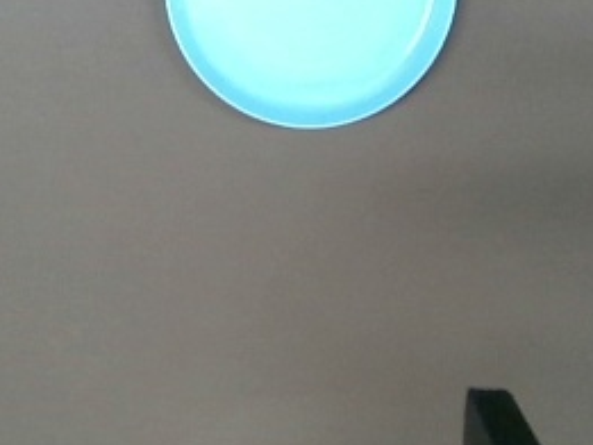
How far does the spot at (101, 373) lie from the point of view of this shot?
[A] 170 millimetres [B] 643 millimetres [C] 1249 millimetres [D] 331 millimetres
[B] 643 millimetres
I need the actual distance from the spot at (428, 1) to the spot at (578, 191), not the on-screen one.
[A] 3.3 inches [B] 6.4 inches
[B] 6.4 inches
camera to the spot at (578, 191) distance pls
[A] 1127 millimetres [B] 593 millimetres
[B] 593 millimetres
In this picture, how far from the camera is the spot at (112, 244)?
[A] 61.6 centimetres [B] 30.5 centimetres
[A] 61.6 centimetres
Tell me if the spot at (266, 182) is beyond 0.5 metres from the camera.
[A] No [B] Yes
[B] Yes
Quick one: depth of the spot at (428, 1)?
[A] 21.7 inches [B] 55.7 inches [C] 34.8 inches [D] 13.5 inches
[A] 21.7 inches
